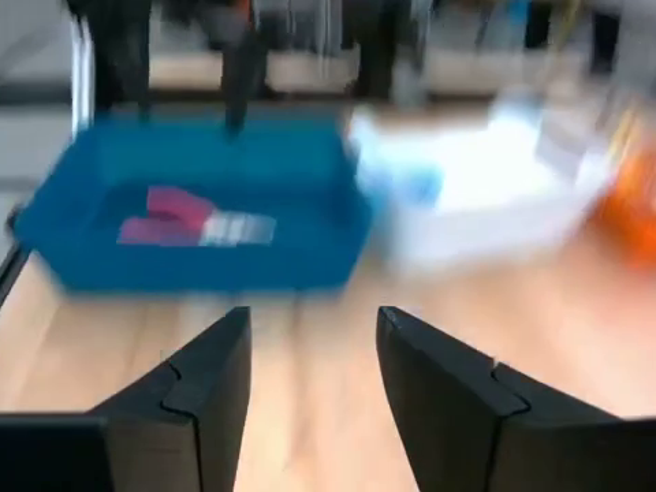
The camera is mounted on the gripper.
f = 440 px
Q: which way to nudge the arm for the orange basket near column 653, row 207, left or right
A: It's right for the orange basket near column 653, row 207.
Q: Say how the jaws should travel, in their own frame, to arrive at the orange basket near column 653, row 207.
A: You'd move 31.9 centimeters to the right, 4.5 centimeters down and 27.2 centimeters forward.
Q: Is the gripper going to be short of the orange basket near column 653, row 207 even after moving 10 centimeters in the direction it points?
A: Yes
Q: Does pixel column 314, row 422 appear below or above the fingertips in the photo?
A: In the photo, pixel column 314, row 422 is below the fingertips.
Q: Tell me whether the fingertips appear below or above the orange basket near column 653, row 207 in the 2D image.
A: The fingertips appear below the orange basket near column 653, row 207 in the 2D image.
